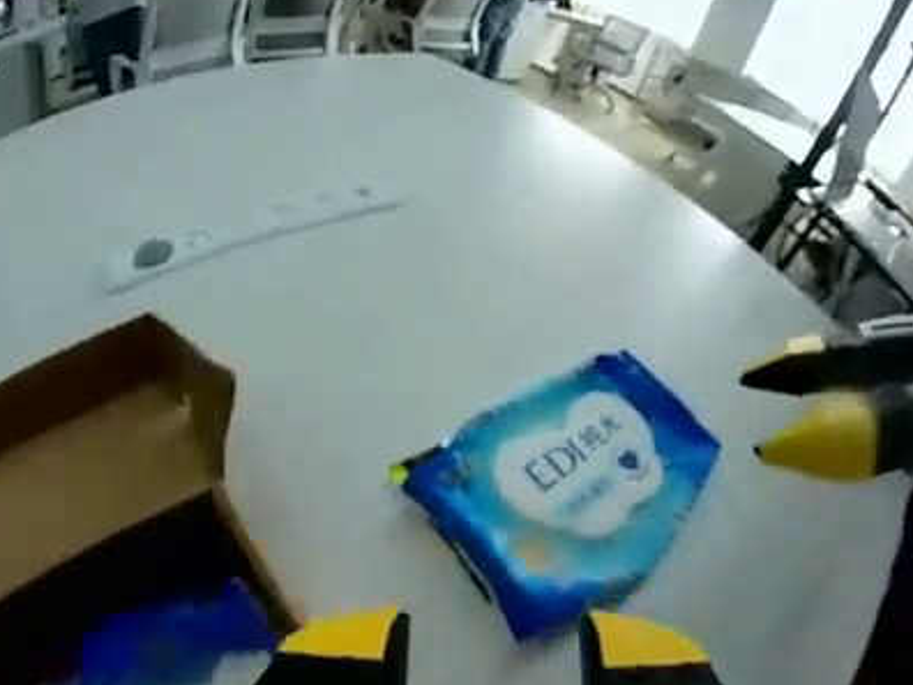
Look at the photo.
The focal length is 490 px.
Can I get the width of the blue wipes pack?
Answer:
Roughly 11.9 cm
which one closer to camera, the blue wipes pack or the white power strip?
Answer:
The blue wipes pack
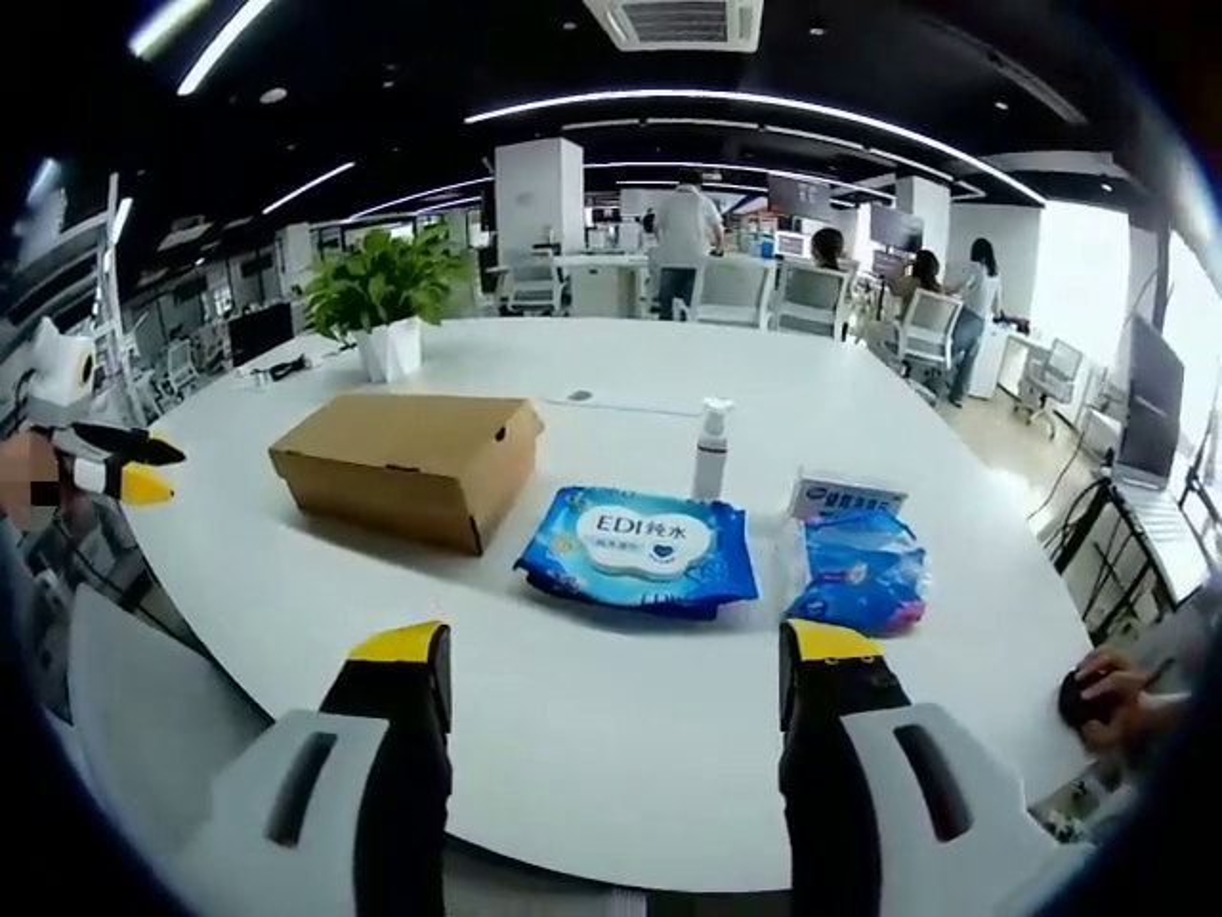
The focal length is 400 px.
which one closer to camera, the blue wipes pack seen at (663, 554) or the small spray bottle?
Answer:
The blue wipes pack
